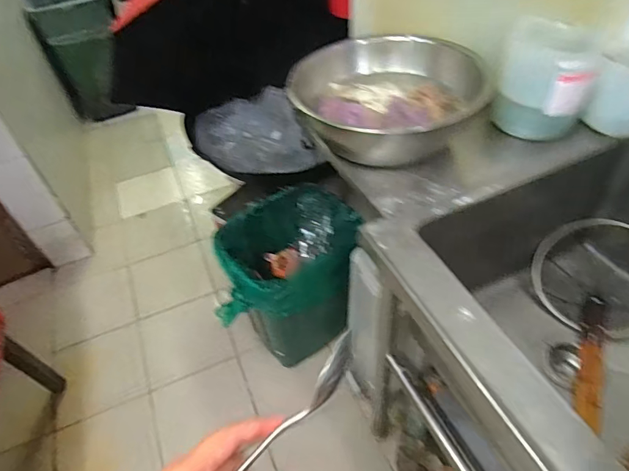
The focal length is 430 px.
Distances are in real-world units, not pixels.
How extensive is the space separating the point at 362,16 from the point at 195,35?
2.340ft

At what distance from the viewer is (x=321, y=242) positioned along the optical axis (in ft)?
3.933

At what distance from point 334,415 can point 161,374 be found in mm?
607

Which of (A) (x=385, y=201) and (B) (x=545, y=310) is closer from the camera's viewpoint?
(A) (x=385, y=201)

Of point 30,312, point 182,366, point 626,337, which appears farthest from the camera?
point 30,312

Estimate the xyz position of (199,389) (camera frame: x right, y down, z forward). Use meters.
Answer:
(-0.399, 0.538, 1.501)

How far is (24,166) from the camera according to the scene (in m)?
1.433

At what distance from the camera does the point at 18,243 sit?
159.9cm

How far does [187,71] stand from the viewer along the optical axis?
4.636ft

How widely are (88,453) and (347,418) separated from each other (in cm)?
80.1

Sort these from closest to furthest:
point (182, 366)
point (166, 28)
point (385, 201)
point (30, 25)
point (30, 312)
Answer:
point (385, 201)
point (166, 28)
point (182, 366)
point (30, 312)
point (30, 25)

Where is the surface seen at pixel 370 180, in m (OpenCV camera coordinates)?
(0.102, -0.099, 0.778)

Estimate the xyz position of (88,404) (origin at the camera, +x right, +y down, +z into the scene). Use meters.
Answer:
(-0.737, 0.552, 1.406)

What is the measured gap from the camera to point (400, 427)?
3.763 feet

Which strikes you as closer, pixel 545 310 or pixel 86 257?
pixel 545 310

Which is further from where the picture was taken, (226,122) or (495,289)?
(226,122)

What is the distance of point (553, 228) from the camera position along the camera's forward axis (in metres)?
0.950

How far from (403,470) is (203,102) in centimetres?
128.3

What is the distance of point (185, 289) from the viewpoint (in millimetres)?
1793

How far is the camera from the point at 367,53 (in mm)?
815

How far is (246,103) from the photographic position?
1.417 m

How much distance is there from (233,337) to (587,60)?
120.9cm

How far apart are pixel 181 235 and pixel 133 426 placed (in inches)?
30.66
